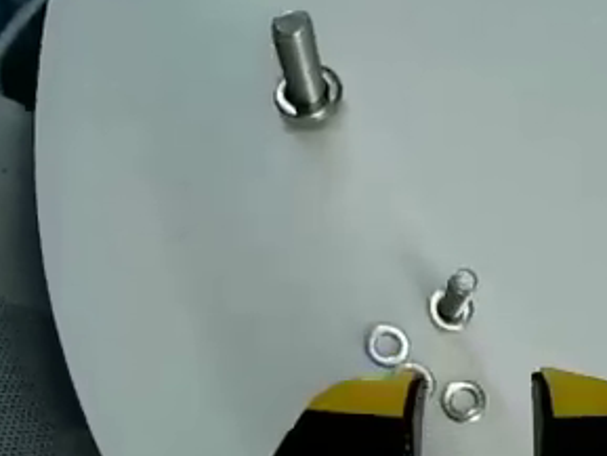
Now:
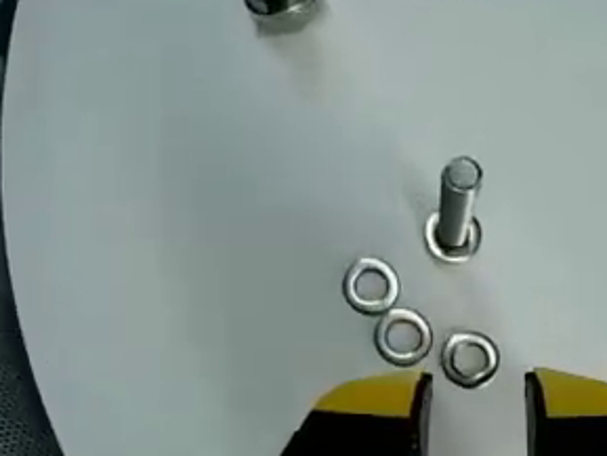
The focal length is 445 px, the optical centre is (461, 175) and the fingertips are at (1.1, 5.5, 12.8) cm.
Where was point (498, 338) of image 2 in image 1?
[488, 386]
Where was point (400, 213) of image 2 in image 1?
[409, 291]
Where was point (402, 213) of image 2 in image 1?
[411, 291]
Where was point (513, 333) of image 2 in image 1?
[501, 383]
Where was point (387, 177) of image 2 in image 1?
[398, 263]
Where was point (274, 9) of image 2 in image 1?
[300, 112]
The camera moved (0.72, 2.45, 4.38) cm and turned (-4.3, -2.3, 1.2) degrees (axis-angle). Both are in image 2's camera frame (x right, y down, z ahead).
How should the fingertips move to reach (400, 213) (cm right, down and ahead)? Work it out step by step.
In image 1: (409, 291)
Lens distortion: too large to triangulate
Depth by eye ≈ 15.8 cm
Right of the camera = (x - centre x) · depth / focal length = (400 - 461) · 15.8 / 445 = -2.2 cm
Down from the camera = (y - centre y) · depth / focal length = (213 - 175) · 15.8 / 445 = 1.3 cm
Offset = (right, down, depth) - fingertips = (-2.2, 1.3, 15.8) - (1.1, 5.5, 12.8) = (-3.3, -4.2, 3.0) cm
Is that point where the fingertips would close? no
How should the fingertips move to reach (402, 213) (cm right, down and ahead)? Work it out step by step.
In image 1: (411, 291)
Lens distortion: too large to triangulate
Depth by eye ≈ 15.8 cm
Right of the camera = (x - centre x) · depth / focal length = (402 - 461) · 15.8 / 445 = -2.1 cm
Down from the camera = (y - centre y) · depth / focal length = (213 - 175) · 15.8 / 445 = 1.3 cm
Offset = (right, down, depth) - fingertips = (-2.1, 1.3, 15.8) - (1.1, 5.5, 12.8) = (-3.2, -4.2, 3.0) cm
Is that point where the fingertips would close? no
